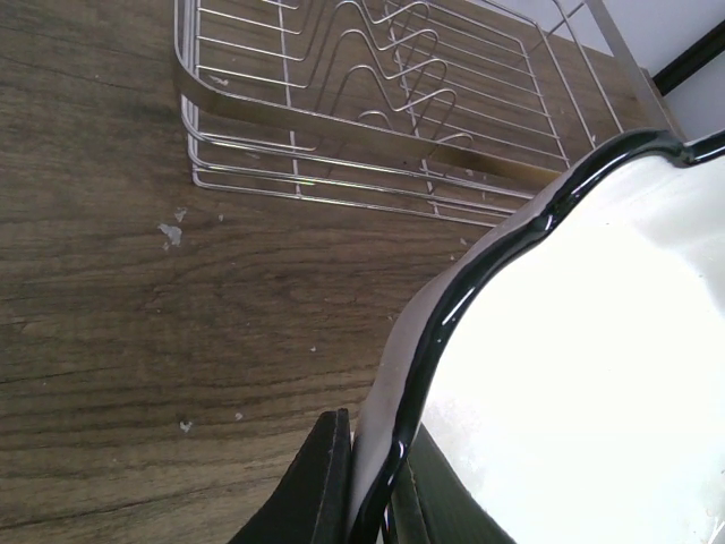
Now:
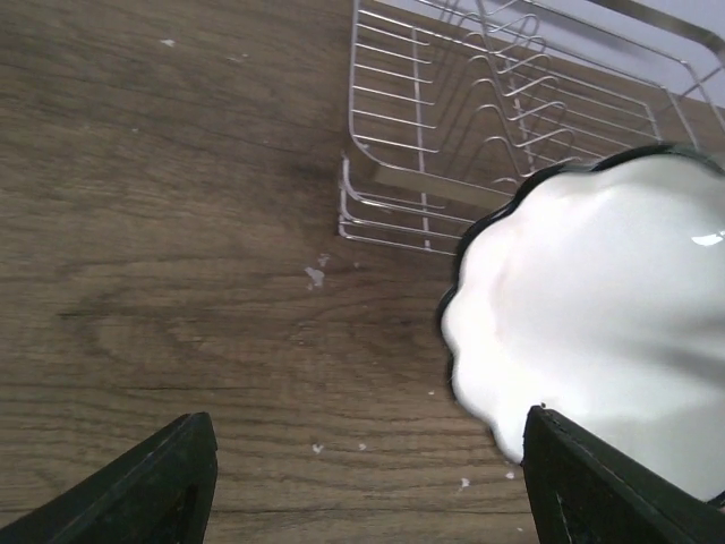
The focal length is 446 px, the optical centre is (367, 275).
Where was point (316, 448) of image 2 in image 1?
[184, 425]
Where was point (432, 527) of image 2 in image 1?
hidden
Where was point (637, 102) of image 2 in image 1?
[512, 39]
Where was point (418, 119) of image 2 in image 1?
[283, 50]
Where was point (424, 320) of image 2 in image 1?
[301, 272]
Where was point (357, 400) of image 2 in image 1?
[229, 367]
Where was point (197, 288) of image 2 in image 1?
[14, 258]
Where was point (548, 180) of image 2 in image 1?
moved
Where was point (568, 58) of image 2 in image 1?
out of view
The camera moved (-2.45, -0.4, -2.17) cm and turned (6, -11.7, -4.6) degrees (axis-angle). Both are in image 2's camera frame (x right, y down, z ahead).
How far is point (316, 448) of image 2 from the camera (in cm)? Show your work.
In image 1: (184, 425)
Lens distortion: small
Without the rotation = (184, 425) rotated by (-6, 11.7, 4.6) degrees = (266, 456)
Disparity in x = 266 - 316 = -50 px
Pixels from centre = 266 - 367 = -101 px
Depth = (focal length · move right - pixels from centre · move ahead) / disparity = (446 · (-2.45) - (-101) · (-2.17)) / (-50) = (-1092.7 - 219.17) / (-50) = -1311.87 / (-50) = 26.2 cm
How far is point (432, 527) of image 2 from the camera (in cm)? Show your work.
In image 1: hidden, so can't triangulate
Estimated depth ≈ 25.3 cm
